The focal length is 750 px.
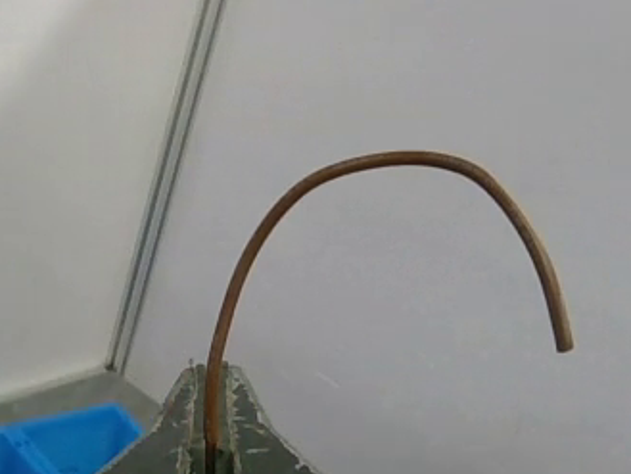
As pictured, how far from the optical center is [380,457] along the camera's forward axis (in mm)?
1014

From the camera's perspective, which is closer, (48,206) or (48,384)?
(48,206)

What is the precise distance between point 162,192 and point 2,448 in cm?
50.1

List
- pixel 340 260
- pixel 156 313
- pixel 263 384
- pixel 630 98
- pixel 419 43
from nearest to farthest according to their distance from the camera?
pixel 630 98 < pixel 419 43 < pixel 340 260 < pixel 263 384 < pixel 156 313

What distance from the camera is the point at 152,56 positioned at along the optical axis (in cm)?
105.5

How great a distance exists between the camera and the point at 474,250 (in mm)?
939

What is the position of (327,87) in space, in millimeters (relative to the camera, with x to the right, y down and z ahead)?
(12, -198, 1027)

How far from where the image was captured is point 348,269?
1.026 meters

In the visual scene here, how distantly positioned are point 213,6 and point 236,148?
206mm

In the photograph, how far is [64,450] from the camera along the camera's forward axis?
2.809ft

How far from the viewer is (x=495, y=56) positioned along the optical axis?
91.6 centimetres

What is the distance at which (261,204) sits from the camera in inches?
42.90

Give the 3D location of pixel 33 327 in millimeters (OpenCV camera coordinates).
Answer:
(-415, 132, 1061)

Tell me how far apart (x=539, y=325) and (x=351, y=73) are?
15.51 inches

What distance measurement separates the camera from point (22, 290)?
3.329 feet

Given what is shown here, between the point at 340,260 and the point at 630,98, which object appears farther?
the point at 340,260

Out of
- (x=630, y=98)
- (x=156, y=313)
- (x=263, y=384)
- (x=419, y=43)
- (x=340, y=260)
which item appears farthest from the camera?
(x=156, y=313)

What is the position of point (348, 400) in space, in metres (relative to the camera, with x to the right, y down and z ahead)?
(0.043, 0.225, 1.036)

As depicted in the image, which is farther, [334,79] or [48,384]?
[48,384]

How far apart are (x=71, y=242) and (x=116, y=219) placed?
0.084 meters

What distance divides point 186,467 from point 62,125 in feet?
3.093

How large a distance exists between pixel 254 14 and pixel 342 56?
158 millimetres

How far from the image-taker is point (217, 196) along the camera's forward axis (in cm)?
112.9
